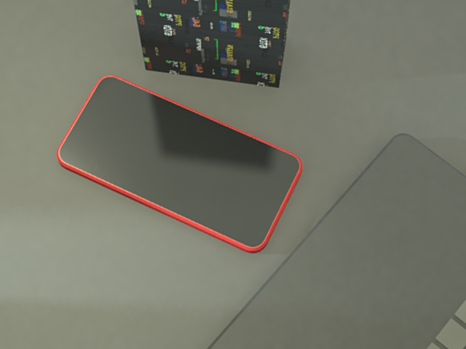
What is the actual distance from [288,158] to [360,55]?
9.4 centimetres

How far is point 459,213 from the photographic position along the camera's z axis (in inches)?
23.91

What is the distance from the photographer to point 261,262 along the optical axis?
1.995ft

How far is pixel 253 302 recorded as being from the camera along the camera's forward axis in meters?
0.586

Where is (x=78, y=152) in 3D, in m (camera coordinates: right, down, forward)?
(-0.099, -0.014, 0.626)

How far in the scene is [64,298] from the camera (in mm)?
600

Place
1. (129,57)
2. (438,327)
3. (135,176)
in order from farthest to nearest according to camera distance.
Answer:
(129,57) > (135,176) > (438,327)

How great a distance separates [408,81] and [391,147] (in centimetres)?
5.7

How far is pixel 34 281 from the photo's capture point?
60.4 centimetres

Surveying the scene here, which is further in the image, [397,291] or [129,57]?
[129,57]

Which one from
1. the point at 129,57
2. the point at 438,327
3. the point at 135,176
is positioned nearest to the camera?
the point at 438,327

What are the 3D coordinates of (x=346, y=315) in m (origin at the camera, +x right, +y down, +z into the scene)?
(0.068, 0.084, 0.584)

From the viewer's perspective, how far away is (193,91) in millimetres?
651

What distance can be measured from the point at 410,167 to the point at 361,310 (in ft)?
0.324

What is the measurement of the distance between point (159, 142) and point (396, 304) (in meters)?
0.181

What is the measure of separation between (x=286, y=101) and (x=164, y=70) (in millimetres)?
84

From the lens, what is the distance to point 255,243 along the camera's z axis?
604 millimetres

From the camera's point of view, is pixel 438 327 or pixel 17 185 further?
pixel 17 185

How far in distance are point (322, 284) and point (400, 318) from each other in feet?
0.166

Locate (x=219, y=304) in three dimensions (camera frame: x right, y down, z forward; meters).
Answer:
(-0.008, 0.079, 0.598)

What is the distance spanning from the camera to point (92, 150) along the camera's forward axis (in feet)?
2.056

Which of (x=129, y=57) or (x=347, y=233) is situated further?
(x=129, y=57)

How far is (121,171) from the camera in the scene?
2.039ft
